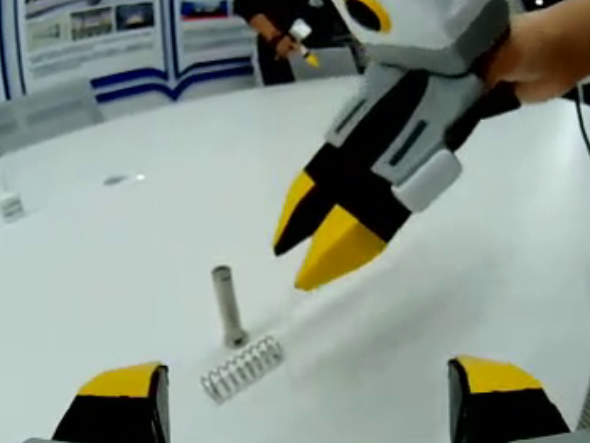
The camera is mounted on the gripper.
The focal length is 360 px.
Let me know the depth of point <241, 256>. Report lengths in cm.
31.6
How far is point <182, 133> located from point <579, 236>? Report lengths in cm.
72.7
is point <199, 58> further away than 520 cm from cam
True or false?
false
Say which is more distant from the camera: point <21, 133> or point <579, 236>.
point <21, 133>
For the log: distance between point <21, 133> and point <199, 58>? Report lengths in cm.
165.5
Say which is nearer to the lens: point <182, 133> or point <538, 265>.
point <538, 265>
What's the camera's distance to point <211, 423>? Report lengths in cm.
17.2
Give me the direct distance from point <241, 256> to point <538, 265>. Report lengths in cm.
27.2
